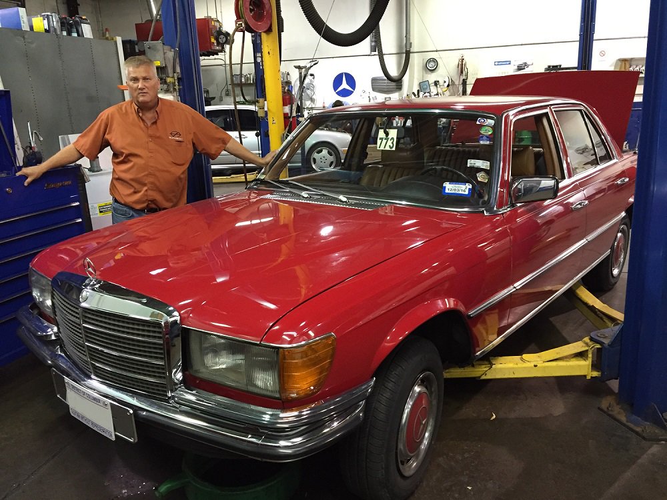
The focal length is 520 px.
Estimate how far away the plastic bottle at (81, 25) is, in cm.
637.5
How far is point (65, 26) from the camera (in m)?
6.293
